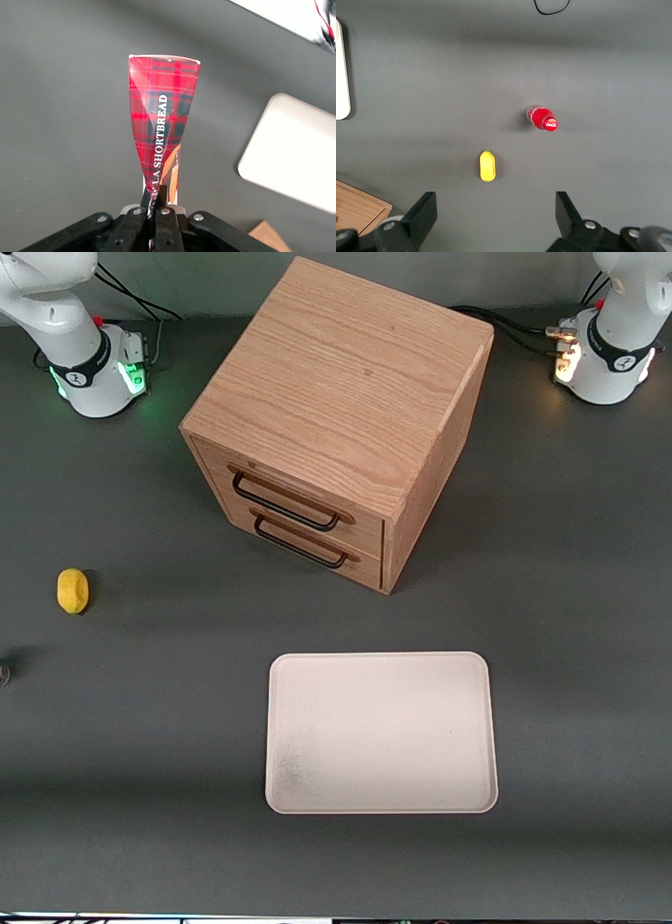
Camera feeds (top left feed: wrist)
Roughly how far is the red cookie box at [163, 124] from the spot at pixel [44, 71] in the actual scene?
roughly 563 millimetres
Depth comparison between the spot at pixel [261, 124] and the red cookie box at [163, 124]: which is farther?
the spot at pixel [261, 124]
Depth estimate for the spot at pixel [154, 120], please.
roughly 113 millimetres
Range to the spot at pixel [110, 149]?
roughly 590 millimetres
